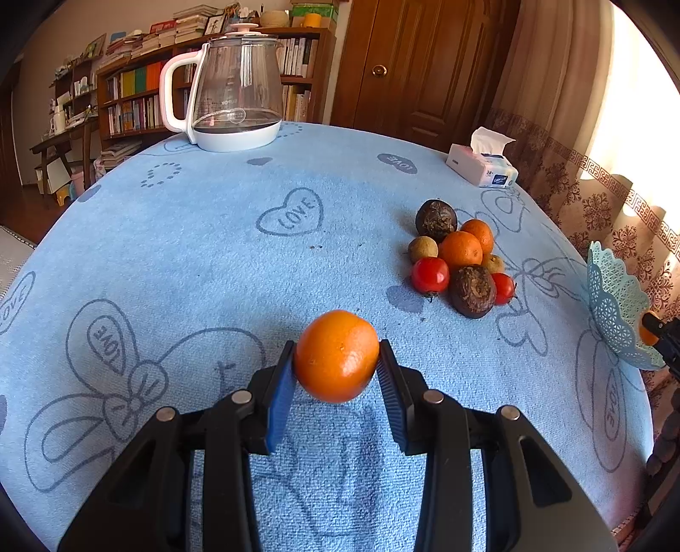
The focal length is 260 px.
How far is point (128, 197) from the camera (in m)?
0.21
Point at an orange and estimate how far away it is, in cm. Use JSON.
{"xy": [336, 349], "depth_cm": 9.7}
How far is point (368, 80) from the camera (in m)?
1.04
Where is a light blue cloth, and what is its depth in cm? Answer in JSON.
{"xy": [175, 280], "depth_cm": 15.9}
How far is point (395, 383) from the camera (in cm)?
8.7
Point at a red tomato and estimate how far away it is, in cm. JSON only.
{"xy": [428, 274], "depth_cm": 18.0}
